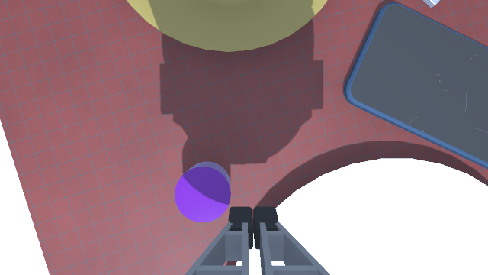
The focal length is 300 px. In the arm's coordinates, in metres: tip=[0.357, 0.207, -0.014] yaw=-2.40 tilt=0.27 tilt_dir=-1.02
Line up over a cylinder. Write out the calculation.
Cylinder: pixel (203, 192)
Where the gripper would land: (246, 197)
Gap right in the image ≈ -0.025 m
Gap up in the image ≈ 0.010 m
Image right, in the arm's axes = (cos(yaw), sin(yaw)) = (cos(-2.40), sin(-2.40)) = (-0.737, -0.675)
Image up, in the arm's axes = (-sin(yaw), cos(yaw)) = (0.675, -0.737)
Move = gap right * image right + gap up * image up = -0.025 * (-0.737, -0.675) + 0.010 * (0.675, -0.737) = (0.025, 0.010) m
Target = tip + move = (0.357, 0.207) + (0.025, 0.010) = (0.382, 0.217) m
Length of the move = sqrt(0.025^2 + 0.010^2) = 0.027 m
Lined up before moving (within 0.02 m)? 0.027 >= 0.02, so no
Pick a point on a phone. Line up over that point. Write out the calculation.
Phone: pixel (424, 81)
Where the gripper would land: (246, 197)
Gap right in the image ≈ 0.109 m
Gap up in the image ≈ 0.073 m
Image right, in the arm's axes = (cos(yaw), sin(yaw)) = (cos(-2.40), sin(-2.40)) = (-0.737, -0.675)
Image up, in the arm's axes = (-sin(yaw), cos(yaw)) = (0.675, -0.737)
Move = gap right * image right + gap up * image up = 0.109 * (-0.737, -0.675) + 0.073 * (0.675, -0.737) = (-0.031, -0.127) m
Target = tip + move = (0.357, 0.207) + (-0.031, -0.127) = (0.326, 0.080) m
Length of the move = sqrt((-0.031)^2 + (-0.127)^2) = 0.131 m
Lined up before moving (within 0.02 m)? 0.131 >= 0.02, so no
